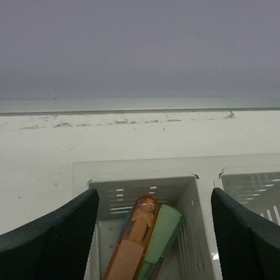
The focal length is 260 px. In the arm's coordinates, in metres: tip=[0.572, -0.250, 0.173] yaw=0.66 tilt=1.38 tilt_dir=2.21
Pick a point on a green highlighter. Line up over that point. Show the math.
Green highlighter: pixel (164, 233)
Spot straight below the gripper: (144, 238)
Gap right in the image ≈ 0.016 m
Gap up in the image ≈ 0.006 m
Image right, in the arm's axes = (cos(yaw), sin(yaw)) = (cos(0.66), sin(0.66)) = (0.790, 0.613)
Image up, in the arm's axes = (-sin(yaw), cos(yaw)) = (-0.613, 0.790)
Move = gap right × image right + gap up × image up = 0.016 × (0.790, 0.613) + 0.006 × (-0.613, 0.790) = (0.009, 0.015) m
Goal = tip + move = (0.572, -0.250) + (0.009, 0.015) = (0.581, -0.235) m
Distance to move = √(0.009² + 0.015²) = 0.017 m
Already lined up (within 0.02 m)? 0.017 < 0.02, so yes
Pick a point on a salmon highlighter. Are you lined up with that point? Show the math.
Salmon highlighter: pixel (123, 267)
Spot straight below the gripper: (144, 238)
Gap right in the image ≈ -0.014 m
Gap up in the image ≈ -0.022 m
Image right, in the arm's axes = (cos(yaw), sin(yaw)) = (cos(0.66), sin(0.66)) = (0.790, 0.613)
Image up, in the arm's axes = (-sin(yaw), cos(yaw)) = (-0.613, 0.790)
Move = gap right × image right + gap up × image up = -0.014 × (0.790, 0.613) + (-0.022) × (-0.613, 0.790) = (0.002, -0.026) m
Goal = tip + move = (0.572, -0.250) + (0.002, -0.026) = (0.574, -0.276) m
Distance to move = √(0.002² + (-0.026)²) = 0.026 m
Lined up (within 0.02 m)? 0.026 ≥ 0.02, so no
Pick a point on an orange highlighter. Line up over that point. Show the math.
Orange highlighter: pixel (142, 215)
Spot straight below the gripper: (144, 238)
Gap right in the image ≈ -0.002 m
Gap up in the image ≈ 0.017 m
Image right, in the arm's axes = (cos(yaw), sin(yaw)) = (cos(0.66), sin(0.66)) = (0.790, 0.613)
Image up, in the arm's axes = (-sin(yaw), cos(yaw)) = (-0.613, 0.790)
Move = gap right × image right + gap up × image up = -0.002 × (0.790, 0.613) + 0.017 × (-0.613, 0.790) = (-0.012, 0.012) m
Goal = tip + move = (0.572, -0.250) + (-0.012, 0.012) = (0.560, -0.238) m
Distance to move = √((-0.012)² + 0.012²) = 0.017 m
Already lined up (within 0.02 m)? 0.017 < 0.02, so yes
